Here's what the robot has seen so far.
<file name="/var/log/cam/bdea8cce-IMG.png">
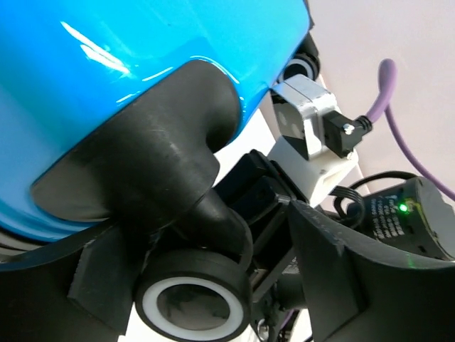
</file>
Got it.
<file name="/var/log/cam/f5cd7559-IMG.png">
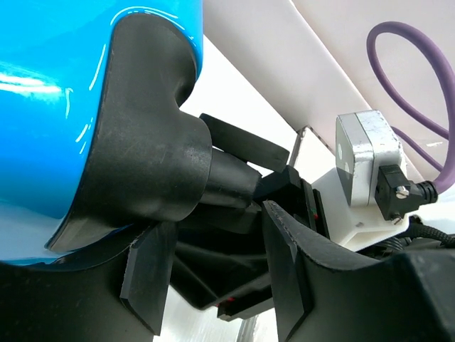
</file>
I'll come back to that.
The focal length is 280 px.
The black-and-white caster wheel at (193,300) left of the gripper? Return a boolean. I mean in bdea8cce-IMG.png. true
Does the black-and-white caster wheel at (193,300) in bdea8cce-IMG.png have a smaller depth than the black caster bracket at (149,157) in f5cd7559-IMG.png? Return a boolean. false
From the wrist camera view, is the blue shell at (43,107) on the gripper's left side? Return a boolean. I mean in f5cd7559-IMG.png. true
